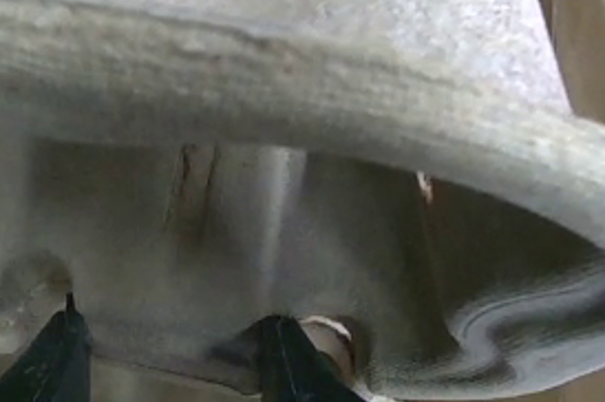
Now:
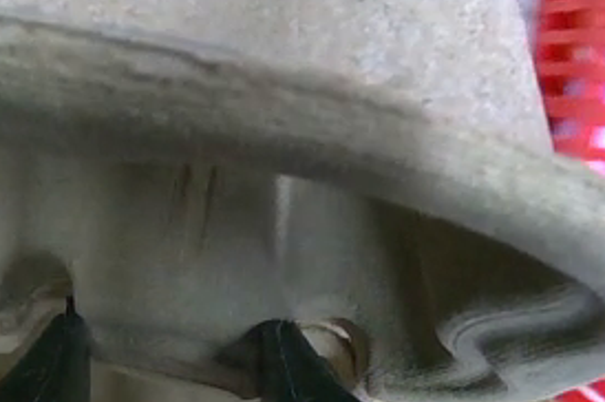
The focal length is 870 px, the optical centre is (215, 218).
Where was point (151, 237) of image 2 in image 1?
moved
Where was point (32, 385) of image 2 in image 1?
on the gripper
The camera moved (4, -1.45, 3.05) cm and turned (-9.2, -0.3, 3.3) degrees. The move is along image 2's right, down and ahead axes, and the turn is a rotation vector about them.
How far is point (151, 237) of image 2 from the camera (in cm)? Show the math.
Same point in image 1: it moved, so can't triangulate
Depth by eye ≈ 13.4 cm
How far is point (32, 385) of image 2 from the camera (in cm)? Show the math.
Same point in image 1: it moves with the camera, so can't triangulate
Depth by eye ≈ 10.7 cm
